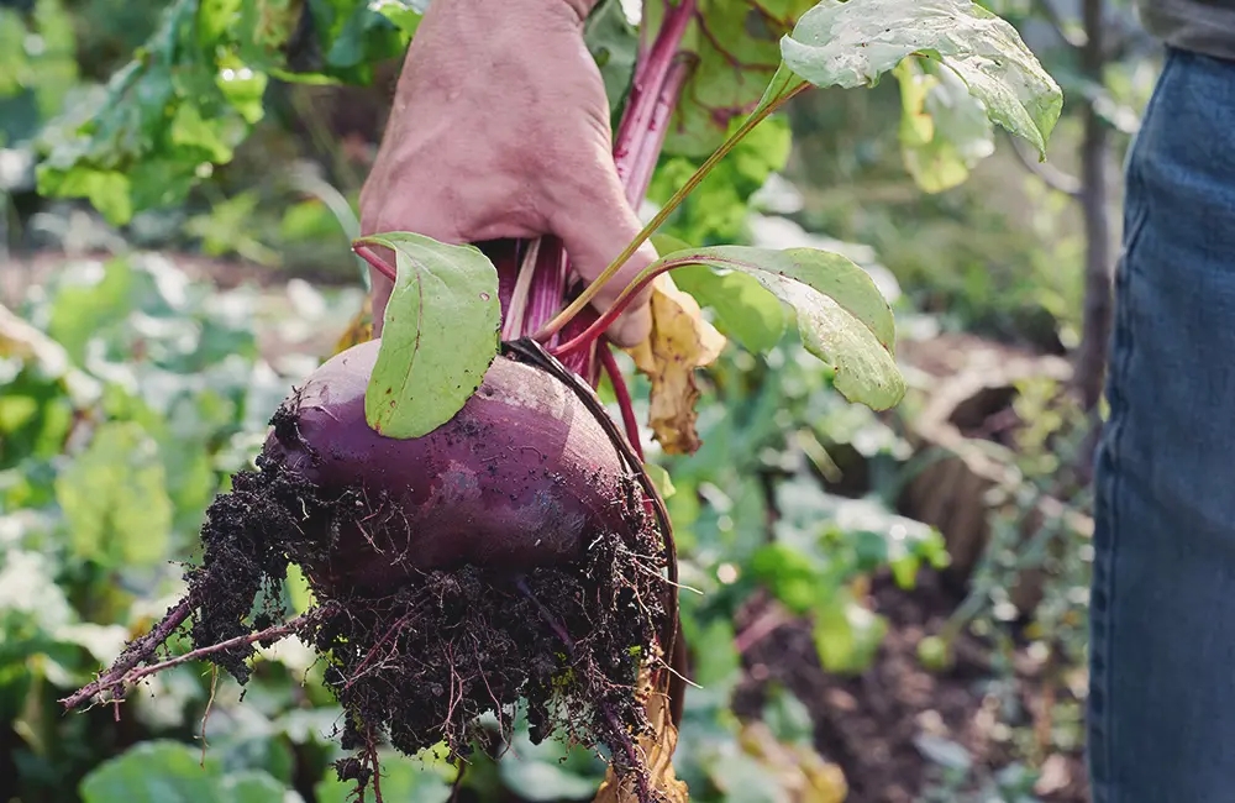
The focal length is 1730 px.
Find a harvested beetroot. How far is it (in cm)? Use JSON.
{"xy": [447, 563], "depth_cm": 62.1}
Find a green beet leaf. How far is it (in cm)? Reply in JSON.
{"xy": [823, 313], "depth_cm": 58.9}
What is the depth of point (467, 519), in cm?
61.5
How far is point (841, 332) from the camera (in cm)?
58.8
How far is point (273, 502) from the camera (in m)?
0.609
